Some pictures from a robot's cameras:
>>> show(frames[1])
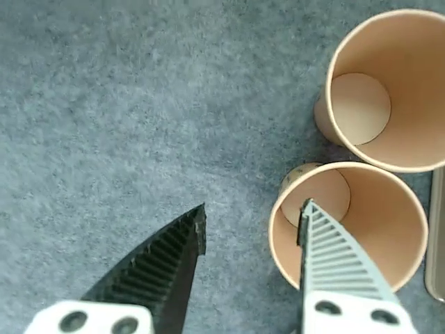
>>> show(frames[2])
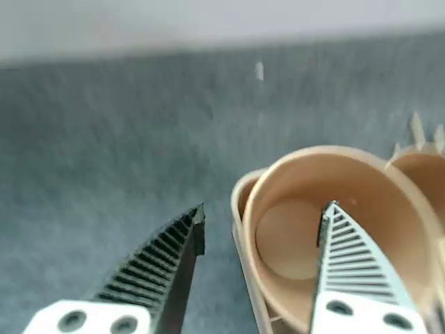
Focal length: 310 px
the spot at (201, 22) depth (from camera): 35.8 cm
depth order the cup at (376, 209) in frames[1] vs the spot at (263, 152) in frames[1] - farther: the spot at (263, 152) in frames[1]
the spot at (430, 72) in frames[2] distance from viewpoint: 41.6 cm
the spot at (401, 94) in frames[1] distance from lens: 20.8 cm
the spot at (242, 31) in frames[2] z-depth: 37.9 cm
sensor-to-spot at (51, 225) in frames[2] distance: 33.6 cm
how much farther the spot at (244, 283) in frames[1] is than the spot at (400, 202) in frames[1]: 9.0 cm
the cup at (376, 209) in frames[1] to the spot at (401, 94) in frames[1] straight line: 8.0 cm
